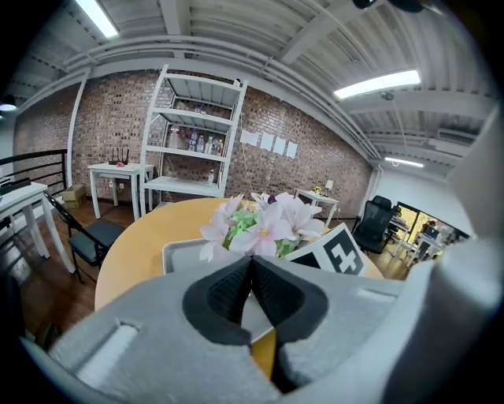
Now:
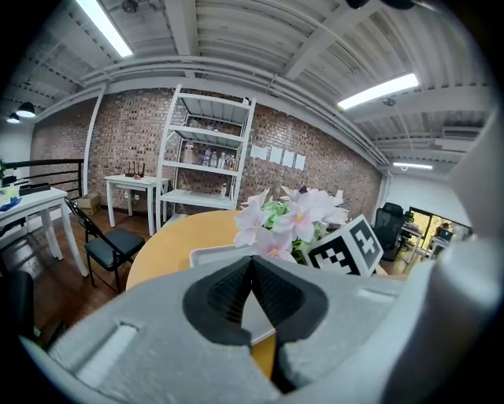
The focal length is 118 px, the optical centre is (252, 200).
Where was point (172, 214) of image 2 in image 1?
[158, 202]
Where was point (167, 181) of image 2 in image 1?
[152, 168]
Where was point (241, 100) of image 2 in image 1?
[232, 82]
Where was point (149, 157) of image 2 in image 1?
[133, 143]
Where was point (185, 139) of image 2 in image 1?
[171, 122]
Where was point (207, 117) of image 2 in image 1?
[195, 100]
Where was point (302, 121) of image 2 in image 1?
[295, 108]
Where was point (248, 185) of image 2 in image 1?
[237, 172]
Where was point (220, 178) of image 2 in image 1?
[208, 164]
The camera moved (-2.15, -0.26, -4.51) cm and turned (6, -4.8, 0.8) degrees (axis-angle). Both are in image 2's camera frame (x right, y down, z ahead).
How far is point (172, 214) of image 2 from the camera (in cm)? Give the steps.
Match in image 1: (158, 202)
Lens distortion: too large to triangulate
Estimated depth ~ 181.7 cm
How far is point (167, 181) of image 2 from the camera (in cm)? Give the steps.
Match in image 1: (152, 168)
Lens distortion: too large to triangulate
Estimated depth ~ 166.1 cm
